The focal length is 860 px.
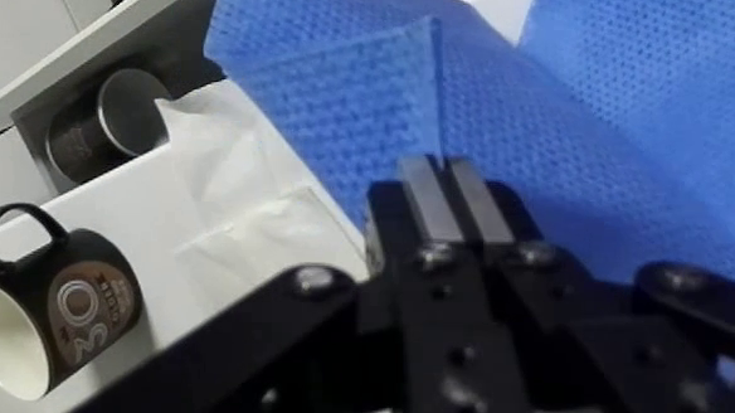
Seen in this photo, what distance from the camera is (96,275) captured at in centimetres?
59.0

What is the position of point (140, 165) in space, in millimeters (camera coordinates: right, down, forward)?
(-153, -27, 568)

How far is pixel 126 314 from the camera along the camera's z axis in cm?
61.0

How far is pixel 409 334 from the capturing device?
0.106 meters

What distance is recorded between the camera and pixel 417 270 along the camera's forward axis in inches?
4.83

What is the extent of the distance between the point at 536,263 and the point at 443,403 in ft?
0.139

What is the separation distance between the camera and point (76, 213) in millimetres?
625

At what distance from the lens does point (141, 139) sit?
76.0cm

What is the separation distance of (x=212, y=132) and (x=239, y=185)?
0.120 ft

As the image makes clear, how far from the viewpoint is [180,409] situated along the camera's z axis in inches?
3.83

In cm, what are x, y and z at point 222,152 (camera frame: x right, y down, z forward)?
(-8.9, -3.3, 51.9)

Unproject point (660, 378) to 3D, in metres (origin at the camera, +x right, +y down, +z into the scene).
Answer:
(0.031, 0.018, 0.099)

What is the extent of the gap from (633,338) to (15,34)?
1.682 meters

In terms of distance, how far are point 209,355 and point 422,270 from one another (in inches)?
1.29

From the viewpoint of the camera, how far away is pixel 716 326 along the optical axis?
0.117 metres

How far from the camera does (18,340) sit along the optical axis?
57.9 cm
